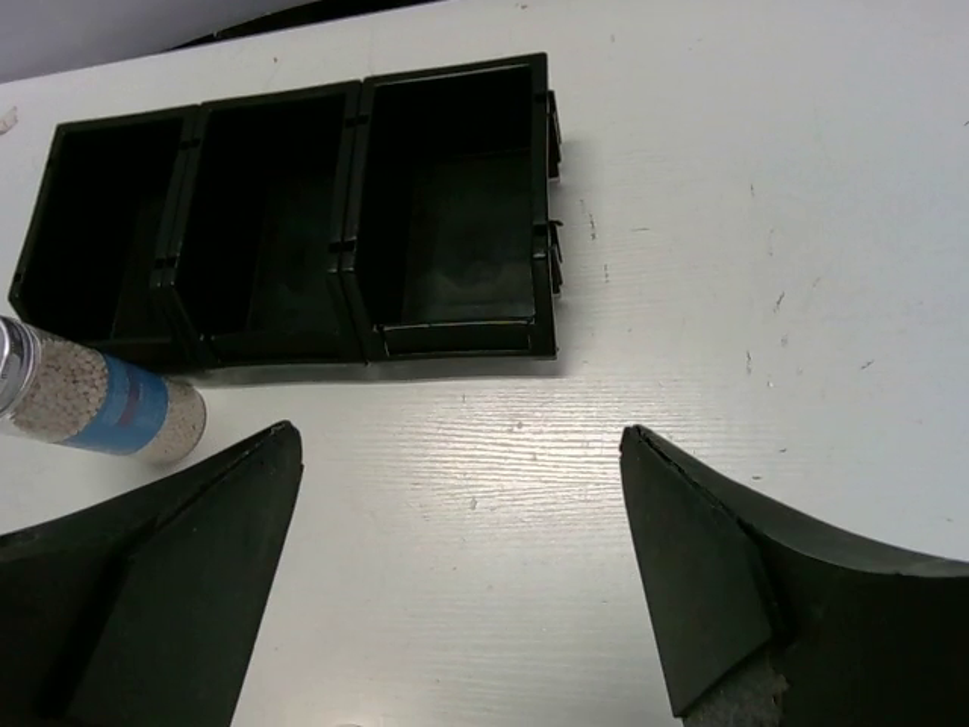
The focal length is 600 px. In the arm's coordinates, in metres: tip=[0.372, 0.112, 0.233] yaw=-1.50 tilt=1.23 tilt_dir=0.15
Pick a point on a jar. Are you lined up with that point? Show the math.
Jar: pixel (68, 394)
Where the gripper would land, going straight down: (558, 519)
Gap right in the picture ≈ -0.251 m
Gap up in the picture ≈ 0.059 m
Picture right, in the arm's axes = (cos(yaw), sin(yaw)) = (cos(-1.50), sin(-1.50)) = (0.071, -0.997)
Picture up, in the arm's axes = (-sin(yaw), cos(yaw)) = (0.997, 0.071)
Move = gap right × picture right + gap up × picture up = -0.251 × (0.071, -0.997) + 0.059 × (0.997, 0.071) = (0.041, 0.254) m
New position = tip + move = (0.372, 0.112) + (0.041, 0.254) = (0.413, 0.366) m
Distance to move = √(0.041² + 0.254²) = 0.257 m
Lined up (within 0.02 m)? 0.257 ≥ 0.02, so no
